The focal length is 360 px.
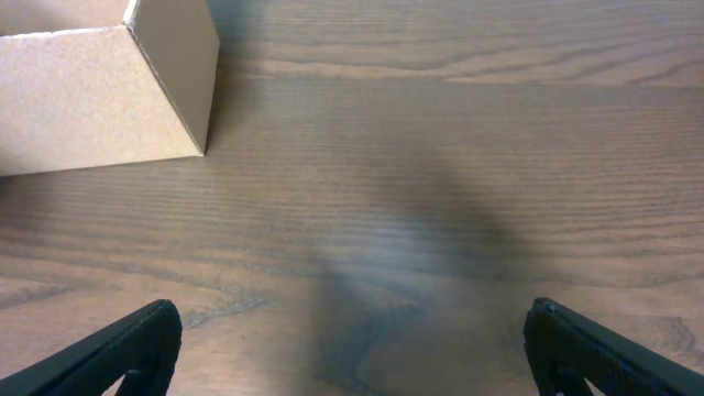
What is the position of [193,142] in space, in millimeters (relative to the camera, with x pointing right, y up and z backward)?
(-104, 36, -237)

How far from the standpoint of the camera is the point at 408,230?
0.701 ft

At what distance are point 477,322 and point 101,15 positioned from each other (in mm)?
356

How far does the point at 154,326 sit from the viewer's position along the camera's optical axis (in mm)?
84

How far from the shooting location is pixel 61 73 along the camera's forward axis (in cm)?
18.2

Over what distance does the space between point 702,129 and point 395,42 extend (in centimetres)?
23.5

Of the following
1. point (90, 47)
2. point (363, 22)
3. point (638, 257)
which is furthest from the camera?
point (363, 22)

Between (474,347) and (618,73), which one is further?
(618,73)

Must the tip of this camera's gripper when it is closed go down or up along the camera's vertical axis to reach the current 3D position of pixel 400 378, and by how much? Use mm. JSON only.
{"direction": "down", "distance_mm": 53}

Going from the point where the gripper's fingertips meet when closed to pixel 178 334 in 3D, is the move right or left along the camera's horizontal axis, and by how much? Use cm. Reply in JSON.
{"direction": "left", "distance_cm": 4.6}

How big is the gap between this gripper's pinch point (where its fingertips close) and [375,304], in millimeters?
100

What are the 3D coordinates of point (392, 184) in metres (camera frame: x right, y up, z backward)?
(0.028, 0.008, -0.232)

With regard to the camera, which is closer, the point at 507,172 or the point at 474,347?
the point at 474,347

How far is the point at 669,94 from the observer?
10.60 inches

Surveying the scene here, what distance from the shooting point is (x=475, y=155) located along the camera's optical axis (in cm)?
24.2

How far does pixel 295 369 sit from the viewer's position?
175mm

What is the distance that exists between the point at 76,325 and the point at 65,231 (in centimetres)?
6.4

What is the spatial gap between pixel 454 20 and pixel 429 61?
6.6 centimetres

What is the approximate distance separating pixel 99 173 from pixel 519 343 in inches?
11.03

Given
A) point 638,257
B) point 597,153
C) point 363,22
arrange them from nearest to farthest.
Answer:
point 638,257 → point 597,153 → point 363,22

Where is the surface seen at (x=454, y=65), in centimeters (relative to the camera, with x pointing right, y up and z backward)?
(8.7, 10.8, -29.3)

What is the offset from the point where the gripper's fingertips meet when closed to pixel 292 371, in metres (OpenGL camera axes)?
(-0.028, -0.051, -0.079)

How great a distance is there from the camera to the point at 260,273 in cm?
20.2

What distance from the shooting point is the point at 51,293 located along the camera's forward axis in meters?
0.198

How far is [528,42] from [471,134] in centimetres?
12.6

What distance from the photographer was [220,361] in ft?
0.582

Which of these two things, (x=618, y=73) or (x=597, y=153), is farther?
(x=618, y=73)
